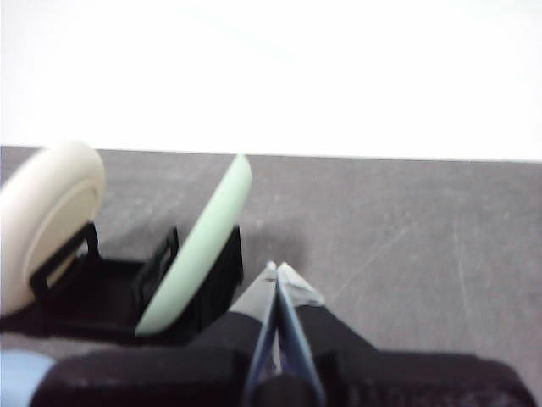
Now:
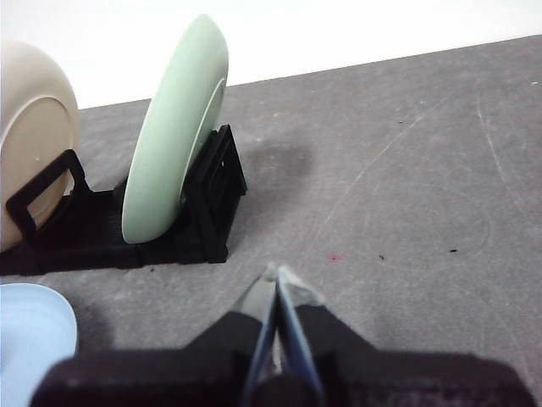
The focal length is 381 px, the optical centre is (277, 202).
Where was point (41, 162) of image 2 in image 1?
[66, 236]
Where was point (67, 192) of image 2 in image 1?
[79, 254]
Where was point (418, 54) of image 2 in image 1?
[410, 158]
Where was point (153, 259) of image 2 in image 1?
[152, 344]
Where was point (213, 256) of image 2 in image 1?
hidden
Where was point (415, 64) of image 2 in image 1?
[406, 169]
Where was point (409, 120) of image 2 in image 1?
[394, 232]
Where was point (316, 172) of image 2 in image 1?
[307, 272]
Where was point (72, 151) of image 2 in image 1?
[92, 225]
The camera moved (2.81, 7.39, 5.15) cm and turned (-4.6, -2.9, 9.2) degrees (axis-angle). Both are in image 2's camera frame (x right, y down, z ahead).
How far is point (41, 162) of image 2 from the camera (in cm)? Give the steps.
Match in image 1: (66, 236)
Lens distortion: small
With the camera's turn undone = (66, 236) rotated by (4.6, 2.9, -9.2) degrees = (97, 236)
Disparity in y = 236 - 162 = 74 px
Pixels from centre = 236 - 202 = 34 px
Depth = (focal length * move down - pixels from centre * move ahead) / disparity = (381 * 7.39 - 34 * 5.15) / 74 = (2815.59 - 175.1) / 74 = 2640.49 / 74 = 35.7 cm
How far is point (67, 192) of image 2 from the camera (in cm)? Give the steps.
Match in image 1: (79, 254)
Lens distortion: small
With the camera's turn undone = (79, 254) rotated by (4.6, 2.9, -9.2) degrees = (113, 251)
Disparity in y = 251 - 192 = 59 px
Pixels from centre = 251 - 202 = 49 px
Depth = (focal length * move down - pixels from centre * move ahead) / disparity = (381 * 7.39 - 49 * 5.15) / 59 = (2815.59 - 252.35) / 59 = 2563.24 / 59 = 43.4 cm
